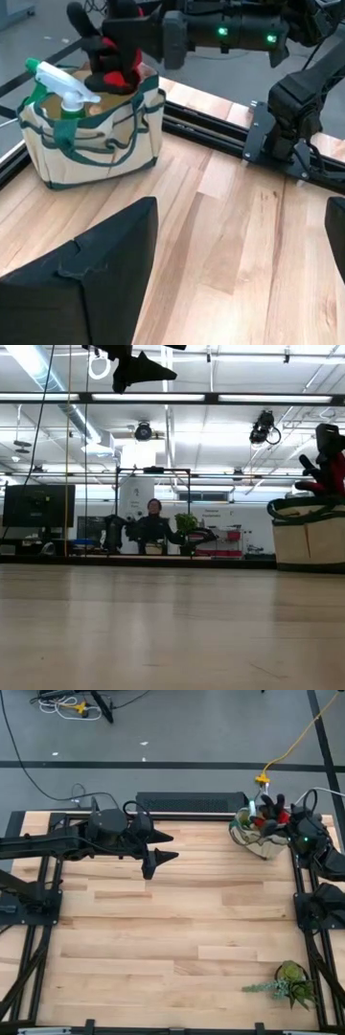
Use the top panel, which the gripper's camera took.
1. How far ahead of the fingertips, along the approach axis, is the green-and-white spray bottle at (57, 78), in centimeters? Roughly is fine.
32 centimeters
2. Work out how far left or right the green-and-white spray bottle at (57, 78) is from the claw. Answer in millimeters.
left by 200 millimeters
